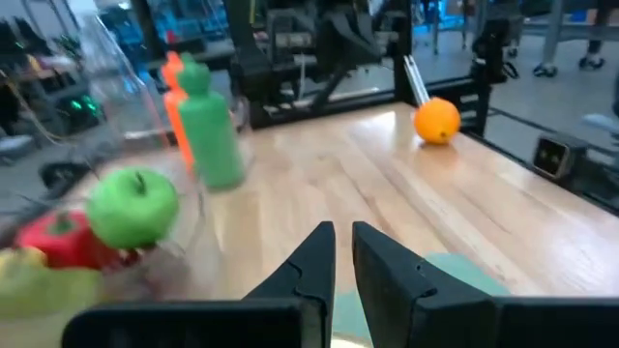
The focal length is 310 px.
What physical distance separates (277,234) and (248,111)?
0.440 metres

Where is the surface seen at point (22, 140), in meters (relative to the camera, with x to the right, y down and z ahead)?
(-3.430, -0.436, 3.674)

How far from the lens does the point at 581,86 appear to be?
3.653m

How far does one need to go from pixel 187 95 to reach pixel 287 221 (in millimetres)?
242

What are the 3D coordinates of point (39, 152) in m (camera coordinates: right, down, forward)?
(-3.245, -0.300, 3.683)

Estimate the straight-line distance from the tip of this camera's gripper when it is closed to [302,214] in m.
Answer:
0.318

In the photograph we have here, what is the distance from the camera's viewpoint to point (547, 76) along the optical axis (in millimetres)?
4177

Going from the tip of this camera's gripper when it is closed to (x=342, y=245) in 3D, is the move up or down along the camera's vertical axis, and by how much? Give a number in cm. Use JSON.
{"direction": "down", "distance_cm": 5.8}

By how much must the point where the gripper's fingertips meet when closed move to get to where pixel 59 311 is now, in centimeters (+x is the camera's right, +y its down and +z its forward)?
(-21.2, 8.8, 13.8)

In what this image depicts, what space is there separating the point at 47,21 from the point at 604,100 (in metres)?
6.737

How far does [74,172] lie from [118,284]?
0.536 m

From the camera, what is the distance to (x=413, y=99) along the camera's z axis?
2.525 ft

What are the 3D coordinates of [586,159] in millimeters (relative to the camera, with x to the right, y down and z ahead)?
(324, -22, 366)

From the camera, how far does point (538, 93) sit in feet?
12.032

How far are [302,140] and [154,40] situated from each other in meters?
0.807

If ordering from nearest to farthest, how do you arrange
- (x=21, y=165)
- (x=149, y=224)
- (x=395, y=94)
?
1. (x=149, y=224)
2. (x=395, y=94)
3. (x=21, y=165)

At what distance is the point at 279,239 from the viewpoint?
38.5 cm

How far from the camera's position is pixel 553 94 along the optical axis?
356.1cm

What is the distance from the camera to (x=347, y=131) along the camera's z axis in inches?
26.45

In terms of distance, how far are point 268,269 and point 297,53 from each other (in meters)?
0.250

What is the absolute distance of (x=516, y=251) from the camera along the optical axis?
31.3 cm

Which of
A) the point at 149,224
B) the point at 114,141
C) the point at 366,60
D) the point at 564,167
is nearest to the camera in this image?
the point at 149,224

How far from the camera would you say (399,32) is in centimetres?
72.8

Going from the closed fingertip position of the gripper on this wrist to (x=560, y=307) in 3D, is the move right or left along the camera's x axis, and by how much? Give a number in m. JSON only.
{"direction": "right", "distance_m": 0.018}

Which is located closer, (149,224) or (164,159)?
(149,224)

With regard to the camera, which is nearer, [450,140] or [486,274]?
[486,274]

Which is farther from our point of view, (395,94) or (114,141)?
(395,94)
